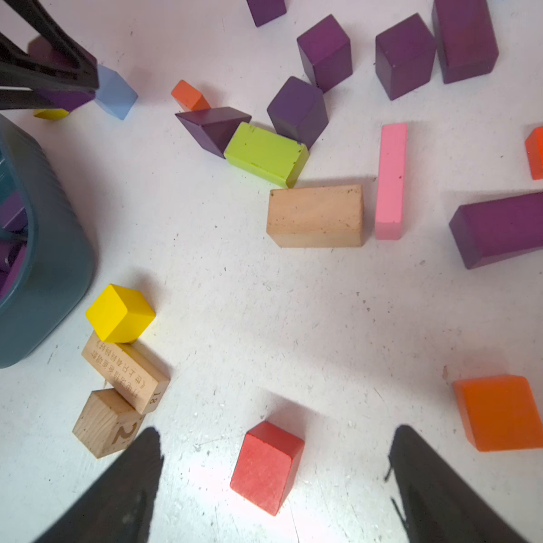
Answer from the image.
With x increasing rightward in the image, would sorting the list [the red block near 267,464, the yellow cube near 119,315] by descending x leave it unchanged?
Options: yes | no
Answer: yes
Swinging the camera left or right: which one points it more at the yellow cube near 119,315?
Options: left | right
Answer: left
